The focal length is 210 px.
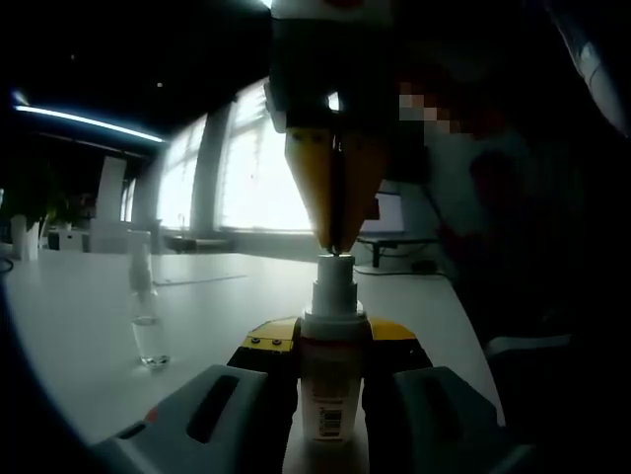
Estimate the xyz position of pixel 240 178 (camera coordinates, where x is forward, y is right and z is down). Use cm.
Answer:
(199.6, -86.2, -55.8)

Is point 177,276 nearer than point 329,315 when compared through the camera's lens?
No

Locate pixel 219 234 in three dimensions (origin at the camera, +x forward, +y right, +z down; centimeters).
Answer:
(207.9, -113.5, 3.2)

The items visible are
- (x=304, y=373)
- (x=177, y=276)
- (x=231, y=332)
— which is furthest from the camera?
(x=177, y=276)

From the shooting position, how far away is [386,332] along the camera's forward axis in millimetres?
88

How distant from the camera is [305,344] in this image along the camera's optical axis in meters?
0.081

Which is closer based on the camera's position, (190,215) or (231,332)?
(231,332)

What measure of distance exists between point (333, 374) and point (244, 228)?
199.4 centimetres

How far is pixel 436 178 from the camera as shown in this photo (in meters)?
0.988

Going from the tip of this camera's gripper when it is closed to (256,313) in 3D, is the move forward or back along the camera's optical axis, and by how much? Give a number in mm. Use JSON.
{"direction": "forward", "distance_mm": 164}

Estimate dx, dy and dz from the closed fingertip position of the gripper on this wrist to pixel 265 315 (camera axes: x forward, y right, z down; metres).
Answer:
(0.161, -0.083, 0.076)

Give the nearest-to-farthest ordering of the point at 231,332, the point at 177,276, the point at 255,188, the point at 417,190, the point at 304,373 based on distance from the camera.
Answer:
1. the point at 304,373
2. the point at 231,332
3. the point at 177,276
4. the point at 417,190
5. the point at 255,188

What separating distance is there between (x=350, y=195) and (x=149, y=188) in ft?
17.070

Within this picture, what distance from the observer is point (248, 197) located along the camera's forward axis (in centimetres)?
191.8

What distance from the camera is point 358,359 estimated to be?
0.257ft

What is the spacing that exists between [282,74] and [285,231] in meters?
1.629

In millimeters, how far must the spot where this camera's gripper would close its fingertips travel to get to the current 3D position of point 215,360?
119

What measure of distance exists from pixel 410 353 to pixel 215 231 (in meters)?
2.391

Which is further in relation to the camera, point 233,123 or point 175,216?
point 175,216

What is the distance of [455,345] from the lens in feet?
0.519

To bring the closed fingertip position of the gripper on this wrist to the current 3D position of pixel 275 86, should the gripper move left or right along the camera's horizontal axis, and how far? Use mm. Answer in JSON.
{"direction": "left", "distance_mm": 20}

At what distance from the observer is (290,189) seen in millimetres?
1697

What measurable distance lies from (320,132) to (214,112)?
3.274m

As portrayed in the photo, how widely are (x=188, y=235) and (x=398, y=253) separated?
2.571 meters

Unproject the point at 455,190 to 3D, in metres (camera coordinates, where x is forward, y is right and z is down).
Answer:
(0.907, 0.701, -0.218)

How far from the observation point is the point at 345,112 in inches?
3.32

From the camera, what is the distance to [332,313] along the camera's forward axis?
84 millimetres
